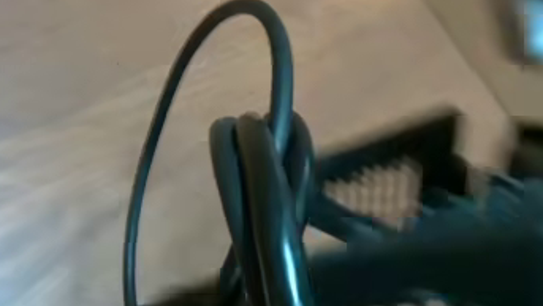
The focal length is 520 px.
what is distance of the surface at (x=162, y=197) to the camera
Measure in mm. I'd estimate 392 mm.
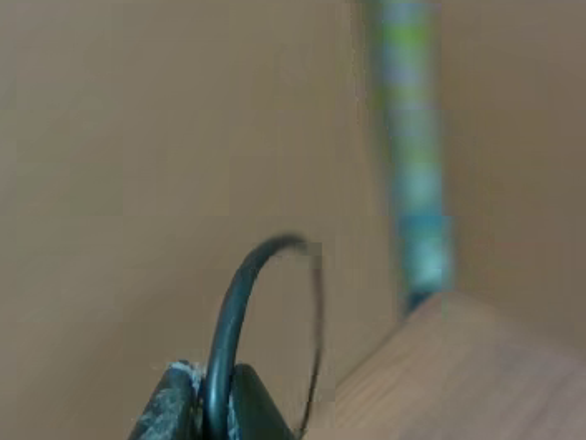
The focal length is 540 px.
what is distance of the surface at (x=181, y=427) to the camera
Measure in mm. I'd estimate 69 mm.
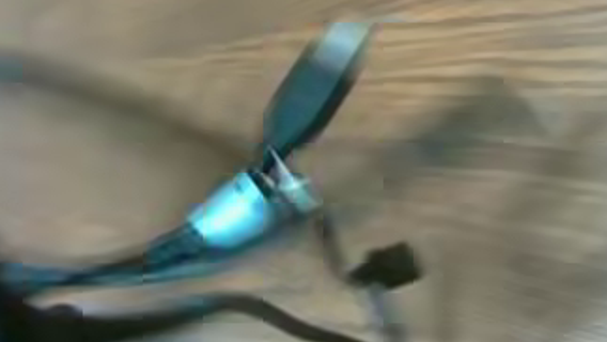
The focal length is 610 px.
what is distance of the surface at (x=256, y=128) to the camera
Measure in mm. I'd estimate 436 mm.
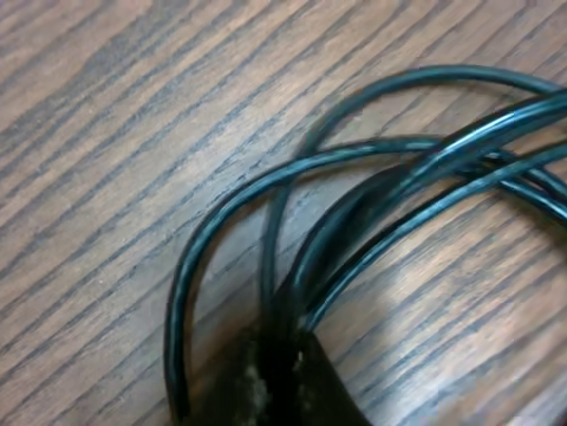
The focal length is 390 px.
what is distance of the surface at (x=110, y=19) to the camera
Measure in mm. I'd estimate 120 mm.
